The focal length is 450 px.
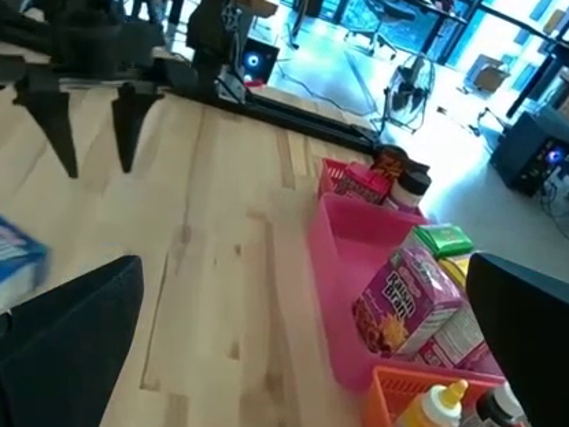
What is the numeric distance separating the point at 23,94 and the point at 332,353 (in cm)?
37.3

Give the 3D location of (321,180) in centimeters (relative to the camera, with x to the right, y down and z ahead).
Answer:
(5.7, -5.2, 70.2)

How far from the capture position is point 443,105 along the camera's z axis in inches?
175.19

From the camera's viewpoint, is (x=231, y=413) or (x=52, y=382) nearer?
(x=52, y=382)

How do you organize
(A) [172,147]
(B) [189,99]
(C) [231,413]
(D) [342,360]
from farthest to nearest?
(B) [189,99] → (A) [172,147] → (D) [342,360] → (C) [231,413]

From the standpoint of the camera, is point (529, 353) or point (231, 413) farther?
point (231, 413)

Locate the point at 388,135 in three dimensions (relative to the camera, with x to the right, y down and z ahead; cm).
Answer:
(76.4, -57.6, 329.2)

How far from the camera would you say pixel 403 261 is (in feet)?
1.48

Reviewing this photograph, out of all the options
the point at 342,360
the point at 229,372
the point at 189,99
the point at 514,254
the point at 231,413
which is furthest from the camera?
the point at 514,254

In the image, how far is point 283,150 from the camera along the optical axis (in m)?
0.80

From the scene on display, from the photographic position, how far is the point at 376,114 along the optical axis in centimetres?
334.7

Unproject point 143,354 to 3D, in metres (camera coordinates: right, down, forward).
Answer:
(-0.127, 0.126, 0.400)

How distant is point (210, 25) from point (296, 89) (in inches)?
98.95

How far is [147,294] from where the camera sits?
1.478 ft

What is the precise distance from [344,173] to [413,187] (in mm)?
98

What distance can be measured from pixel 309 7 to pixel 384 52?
1056 mm

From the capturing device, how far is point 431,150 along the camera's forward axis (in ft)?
11.25

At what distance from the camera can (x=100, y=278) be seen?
90 millimetres

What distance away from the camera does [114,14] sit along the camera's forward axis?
13.77 inches

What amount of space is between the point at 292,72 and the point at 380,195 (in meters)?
2.95

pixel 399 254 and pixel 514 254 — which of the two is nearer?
pixel 399 254

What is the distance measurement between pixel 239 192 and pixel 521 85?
5.00m

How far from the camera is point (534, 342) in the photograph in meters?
0.09
